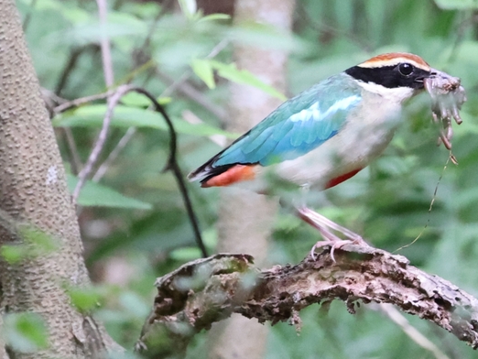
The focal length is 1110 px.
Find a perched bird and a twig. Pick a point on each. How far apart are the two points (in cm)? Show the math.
Perched bird: pixel (323, 132), depth: about 76.3 cm
Twig: pixel (168, 166), depth: about 83.7 cm
Gap across the image: about 12.3 cm
Depth gap = 83.7 - 76.3 = 7.4 cm
Total distance = sqrt(gap across the image^2 + depth gap^2) = sqrt(12.3^2 + 7.4^2) = 14.4 cm
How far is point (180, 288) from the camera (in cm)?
68.4
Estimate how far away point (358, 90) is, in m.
0.795
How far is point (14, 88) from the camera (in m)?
0.674
